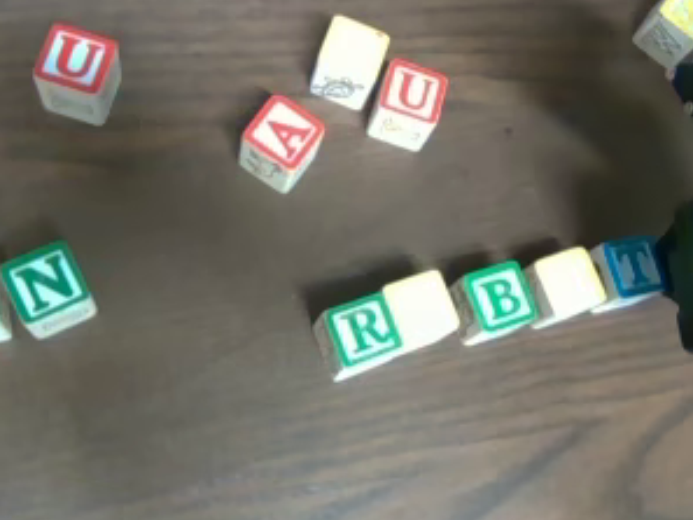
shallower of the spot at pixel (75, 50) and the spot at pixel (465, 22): spot at pixel (75, 50)
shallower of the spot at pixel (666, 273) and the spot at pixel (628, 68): spot at pixel (666, 273)
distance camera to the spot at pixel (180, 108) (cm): 38.7
